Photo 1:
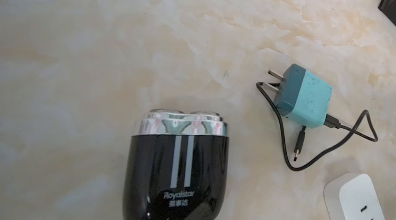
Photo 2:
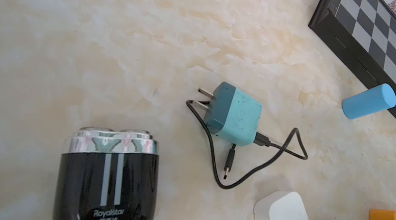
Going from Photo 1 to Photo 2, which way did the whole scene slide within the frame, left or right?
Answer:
left
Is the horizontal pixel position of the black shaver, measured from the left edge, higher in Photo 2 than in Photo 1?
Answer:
no
